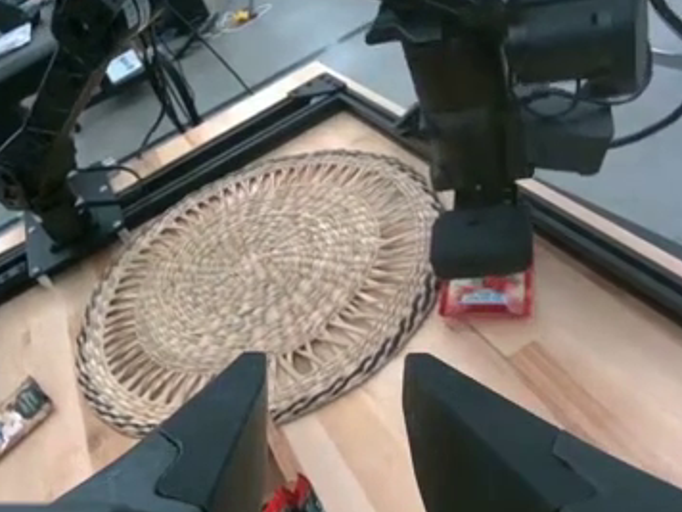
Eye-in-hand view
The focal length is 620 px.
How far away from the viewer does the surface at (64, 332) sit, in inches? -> Roughly 24.2 inches.
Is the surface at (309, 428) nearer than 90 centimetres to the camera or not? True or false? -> true
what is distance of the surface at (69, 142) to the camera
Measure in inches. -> Maybe 25.1 inches.
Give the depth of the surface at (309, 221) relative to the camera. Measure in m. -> Estimated at 0.620 metres.
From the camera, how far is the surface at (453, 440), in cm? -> Roughly 8.4 centimetres from the viewpoint.
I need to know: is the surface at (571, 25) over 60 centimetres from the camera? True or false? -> false
